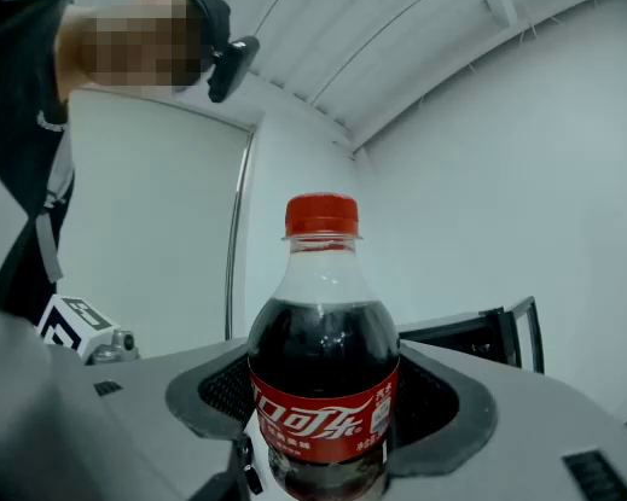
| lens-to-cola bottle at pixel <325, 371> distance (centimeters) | 6.5 |
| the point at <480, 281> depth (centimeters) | 82.5 |
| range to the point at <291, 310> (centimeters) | 7.8 |
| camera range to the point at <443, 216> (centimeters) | 106.6 |
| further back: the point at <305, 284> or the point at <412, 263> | point at <412, 263> |
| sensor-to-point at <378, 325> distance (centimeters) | 8.0 |
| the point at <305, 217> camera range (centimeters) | 8.3 |
